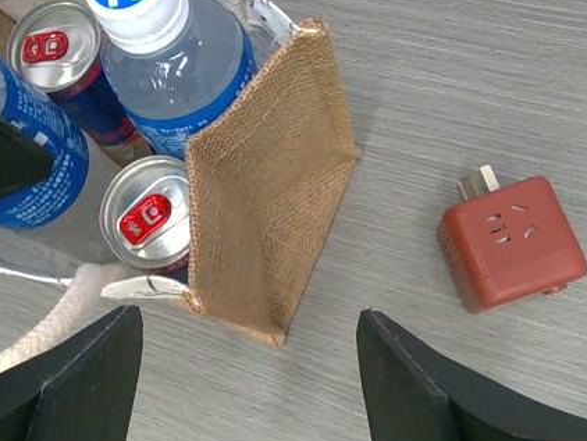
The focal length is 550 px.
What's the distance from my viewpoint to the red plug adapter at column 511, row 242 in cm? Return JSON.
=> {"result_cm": 28.4}
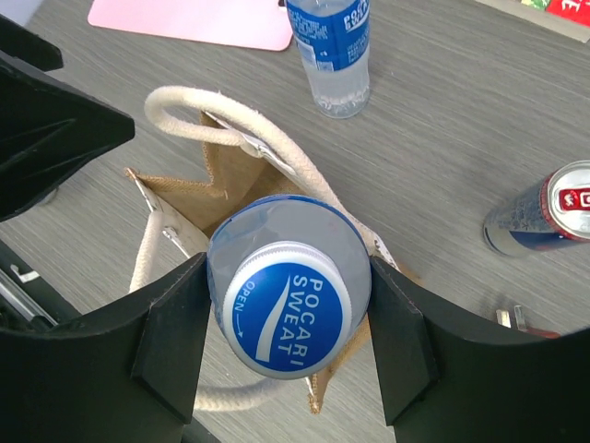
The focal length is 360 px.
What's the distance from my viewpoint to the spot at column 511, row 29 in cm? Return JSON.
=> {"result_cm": 39.1}
